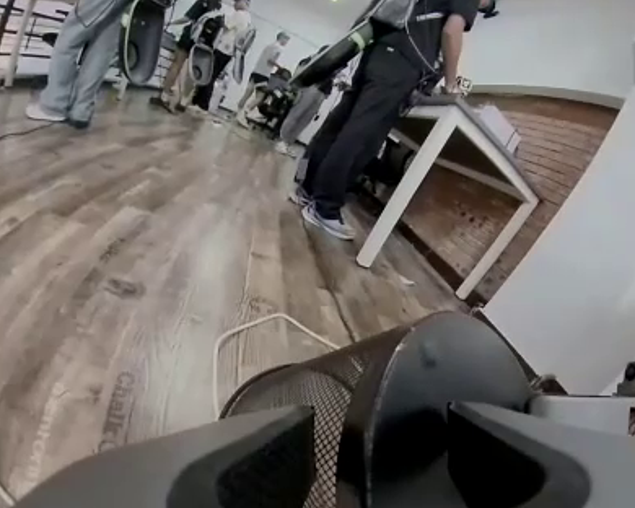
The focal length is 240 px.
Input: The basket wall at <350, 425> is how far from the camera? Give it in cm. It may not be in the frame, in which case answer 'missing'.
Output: Its depth is about 9 cm.
